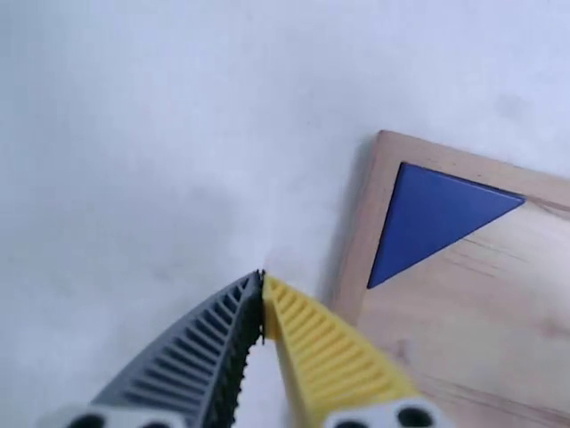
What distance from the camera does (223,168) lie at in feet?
0.504

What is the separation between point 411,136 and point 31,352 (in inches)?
6.41

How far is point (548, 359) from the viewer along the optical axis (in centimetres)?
15.4

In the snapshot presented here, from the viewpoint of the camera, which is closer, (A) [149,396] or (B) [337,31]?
(A) [149,396]

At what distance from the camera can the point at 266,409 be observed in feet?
0.502

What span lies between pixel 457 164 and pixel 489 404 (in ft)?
0.302

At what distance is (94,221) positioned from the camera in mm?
153

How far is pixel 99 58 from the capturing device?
0.153 metres

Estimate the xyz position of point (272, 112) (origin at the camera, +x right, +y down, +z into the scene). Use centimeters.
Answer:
(-0.5, -3.9, 15.4)

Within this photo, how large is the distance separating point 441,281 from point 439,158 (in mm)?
46

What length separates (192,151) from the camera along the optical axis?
6.04 inches

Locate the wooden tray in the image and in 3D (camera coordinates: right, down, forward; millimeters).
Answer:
[356, 232], at (26, 6, 146)

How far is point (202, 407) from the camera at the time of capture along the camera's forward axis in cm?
7.6

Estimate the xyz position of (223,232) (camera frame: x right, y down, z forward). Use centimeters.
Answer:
(-2.4, 0.6, 15.3)

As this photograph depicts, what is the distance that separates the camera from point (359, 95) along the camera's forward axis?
155 millimetres

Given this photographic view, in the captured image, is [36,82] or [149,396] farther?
[36,82]

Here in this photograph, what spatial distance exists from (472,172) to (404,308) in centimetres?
5.6
